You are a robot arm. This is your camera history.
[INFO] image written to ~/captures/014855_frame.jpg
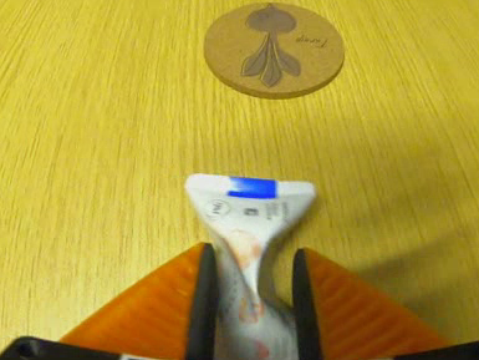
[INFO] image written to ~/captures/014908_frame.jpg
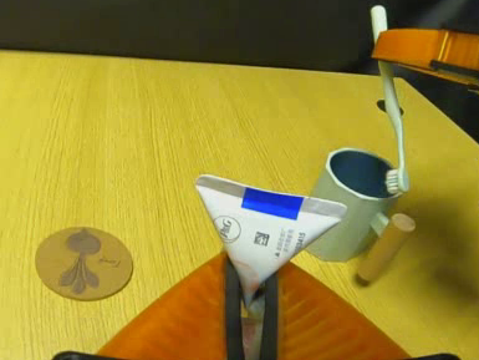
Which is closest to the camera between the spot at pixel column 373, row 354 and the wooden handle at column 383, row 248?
The spot at pixel column 373, row 354
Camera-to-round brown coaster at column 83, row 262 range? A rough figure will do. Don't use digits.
Three hundred seven millimetres
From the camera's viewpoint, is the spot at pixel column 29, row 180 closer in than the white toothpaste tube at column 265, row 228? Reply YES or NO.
NO
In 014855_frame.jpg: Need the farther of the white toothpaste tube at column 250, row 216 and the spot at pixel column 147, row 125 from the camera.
The spot at pixel column 147, row 125
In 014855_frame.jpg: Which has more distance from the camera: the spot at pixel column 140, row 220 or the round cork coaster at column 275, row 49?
The round cork coaster at column 275, row 49
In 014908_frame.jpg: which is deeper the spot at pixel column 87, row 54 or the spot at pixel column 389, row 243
The spot at pixel column 87, row 54
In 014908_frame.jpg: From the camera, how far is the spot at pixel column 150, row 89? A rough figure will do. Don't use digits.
Five hundred fifty-one millimetres
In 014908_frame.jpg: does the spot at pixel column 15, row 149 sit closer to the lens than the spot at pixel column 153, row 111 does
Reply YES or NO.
YES
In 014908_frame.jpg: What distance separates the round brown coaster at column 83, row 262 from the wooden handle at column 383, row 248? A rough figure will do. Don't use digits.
Two hundred thirty-eight millimetres
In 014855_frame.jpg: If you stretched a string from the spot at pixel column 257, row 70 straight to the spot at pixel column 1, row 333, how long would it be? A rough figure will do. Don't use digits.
Two hundred four millimetres
